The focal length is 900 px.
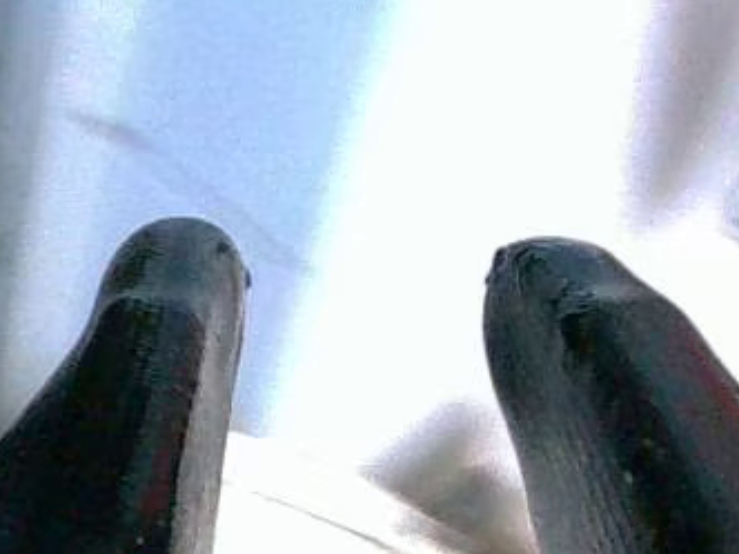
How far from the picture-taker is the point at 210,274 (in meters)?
0.085

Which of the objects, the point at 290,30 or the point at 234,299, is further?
the point at 290,30

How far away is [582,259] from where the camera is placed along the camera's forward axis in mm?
94

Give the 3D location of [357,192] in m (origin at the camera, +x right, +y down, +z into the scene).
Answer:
(-0.004, -0.025, 0.267)

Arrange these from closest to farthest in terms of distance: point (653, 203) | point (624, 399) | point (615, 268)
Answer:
point (624, 399) → point (615, 268) → point (653, 203)

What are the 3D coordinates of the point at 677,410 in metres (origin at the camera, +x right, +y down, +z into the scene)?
(0.022, 0.010, 0.069)

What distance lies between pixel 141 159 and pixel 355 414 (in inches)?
4.82

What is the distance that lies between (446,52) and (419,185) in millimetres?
48

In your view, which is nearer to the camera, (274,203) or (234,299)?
(234,299)

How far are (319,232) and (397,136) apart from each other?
3.7 centimetres

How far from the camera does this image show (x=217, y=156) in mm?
288

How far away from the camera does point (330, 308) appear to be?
0.292 m

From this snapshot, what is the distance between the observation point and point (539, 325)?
85 mm

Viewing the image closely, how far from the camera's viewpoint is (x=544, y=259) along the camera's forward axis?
9.5 centimetres

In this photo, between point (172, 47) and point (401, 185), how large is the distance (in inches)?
3.53

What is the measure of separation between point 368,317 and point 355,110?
0.085 meters

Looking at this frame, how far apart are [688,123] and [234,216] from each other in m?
0.249

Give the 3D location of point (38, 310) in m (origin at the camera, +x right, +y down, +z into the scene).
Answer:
(-0.135, 0.014, 0.359)

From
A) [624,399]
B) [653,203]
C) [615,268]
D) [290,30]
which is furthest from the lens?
[653,203]

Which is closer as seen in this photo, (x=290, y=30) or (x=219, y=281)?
(x=219, y=281)

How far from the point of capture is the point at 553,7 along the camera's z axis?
0.290m

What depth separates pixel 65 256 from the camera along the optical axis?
0.344 m

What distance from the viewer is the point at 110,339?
0.071 metres
